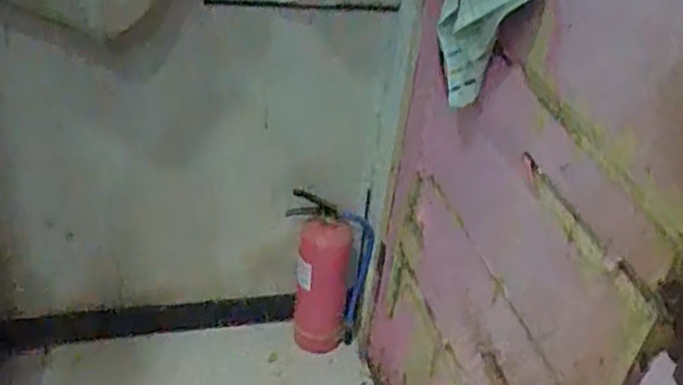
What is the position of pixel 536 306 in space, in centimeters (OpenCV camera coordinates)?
(28.1, 16.4, 96.9)

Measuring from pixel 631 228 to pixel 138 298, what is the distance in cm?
119.2

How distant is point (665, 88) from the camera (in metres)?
0.707

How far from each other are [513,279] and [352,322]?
25.81 inches

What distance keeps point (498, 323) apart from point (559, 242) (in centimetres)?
22.8

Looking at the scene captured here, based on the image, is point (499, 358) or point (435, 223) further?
point (435, 223)

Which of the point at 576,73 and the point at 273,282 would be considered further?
the point at 273,282

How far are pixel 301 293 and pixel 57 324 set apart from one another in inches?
22.41

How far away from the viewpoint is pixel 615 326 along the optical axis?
0.793 metres

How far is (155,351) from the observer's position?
159.9 centimetres

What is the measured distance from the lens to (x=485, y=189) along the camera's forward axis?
1063 millimetres

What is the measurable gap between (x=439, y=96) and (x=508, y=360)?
0.433 metres

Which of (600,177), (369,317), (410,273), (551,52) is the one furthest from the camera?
(369,317)

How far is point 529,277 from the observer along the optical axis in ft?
3.245

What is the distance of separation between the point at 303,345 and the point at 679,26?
3.866 ft

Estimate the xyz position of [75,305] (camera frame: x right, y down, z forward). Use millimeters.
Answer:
(-613, 260, 1555)

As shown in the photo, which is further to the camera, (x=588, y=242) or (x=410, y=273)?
(x=410, y=273)

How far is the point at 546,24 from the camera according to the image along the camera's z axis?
2.906ft

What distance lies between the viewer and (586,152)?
0.828 metres

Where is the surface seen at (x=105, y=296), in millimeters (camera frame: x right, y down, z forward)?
(-554, 245, 1584)

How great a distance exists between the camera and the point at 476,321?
111.5 cm

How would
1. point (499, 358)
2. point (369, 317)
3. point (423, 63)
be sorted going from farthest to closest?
1. point (369, 317)
2. point (423, 63)
3. point (499, 358)

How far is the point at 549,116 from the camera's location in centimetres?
86.9
